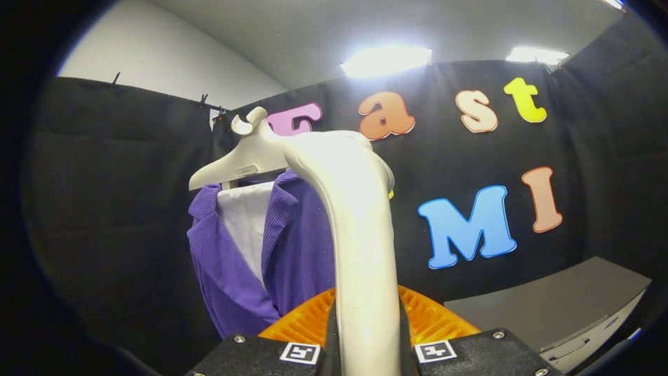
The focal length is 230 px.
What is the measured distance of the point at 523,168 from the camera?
684 millimetres

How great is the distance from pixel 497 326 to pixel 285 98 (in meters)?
1.17

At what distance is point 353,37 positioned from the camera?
192.9 cm

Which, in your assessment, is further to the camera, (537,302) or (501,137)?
(501,137)

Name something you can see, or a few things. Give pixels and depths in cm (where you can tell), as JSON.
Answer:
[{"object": "black booth wall", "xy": [106, 205]}, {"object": "grey cabinet", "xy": [563, 308]}, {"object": "pale hanger", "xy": [239, 160]}, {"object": "garment steamer", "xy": [359, 242], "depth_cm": 11.6}, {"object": "white shirt", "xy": [248, 224], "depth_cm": 36.2}]

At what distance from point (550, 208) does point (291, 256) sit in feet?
3.22

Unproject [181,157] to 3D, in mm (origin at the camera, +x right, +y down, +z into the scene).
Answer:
(-701, -152, 876)

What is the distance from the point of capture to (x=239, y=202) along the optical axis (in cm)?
37.1

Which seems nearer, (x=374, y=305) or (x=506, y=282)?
(x=374, y=305)

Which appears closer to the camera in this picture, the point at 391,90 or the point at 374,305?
the point at 374,305

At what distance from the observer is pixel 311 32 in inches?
69.84

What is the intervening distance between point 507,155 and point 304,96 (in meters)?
0.90

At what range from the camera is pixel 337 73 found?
265.3 cm

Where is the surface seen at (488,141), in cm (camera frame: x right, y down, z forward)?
(59.6, -21.2, 73.9)

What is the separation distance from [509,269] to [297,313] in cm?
92.3

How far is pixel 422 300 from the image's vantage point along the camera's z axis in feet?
0.35

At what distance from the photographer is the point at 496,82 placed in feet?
2.43

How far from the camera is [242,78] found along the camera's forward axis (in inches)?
75.57
